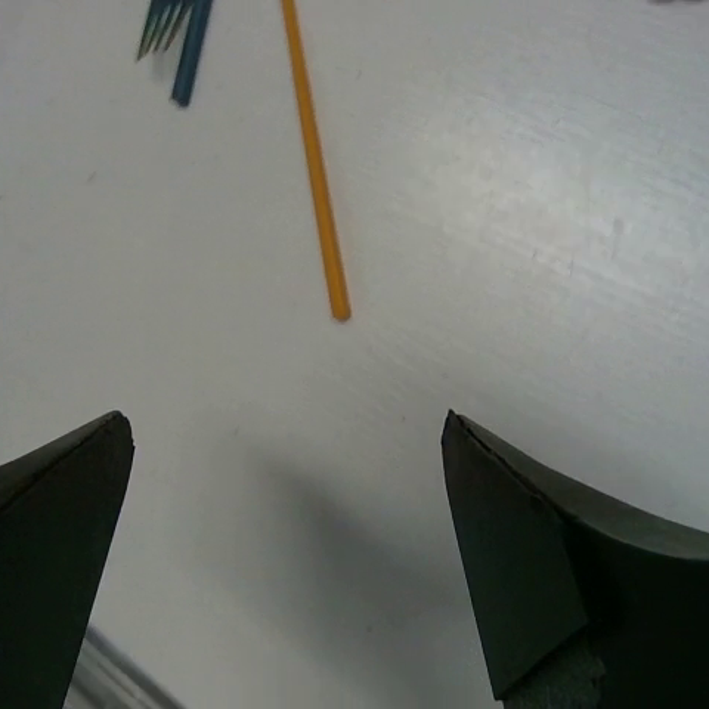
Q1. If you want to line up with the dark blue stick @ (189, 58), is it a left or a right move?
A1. left

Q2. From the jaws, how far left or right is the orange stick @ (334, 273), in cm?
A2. 1.5 cm to the right

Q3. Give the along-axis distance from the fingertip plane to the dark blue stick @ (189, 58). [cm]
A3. around 18.6 cm

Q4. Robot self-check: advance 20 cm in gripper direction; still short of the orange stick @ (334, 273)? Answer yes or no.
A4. no

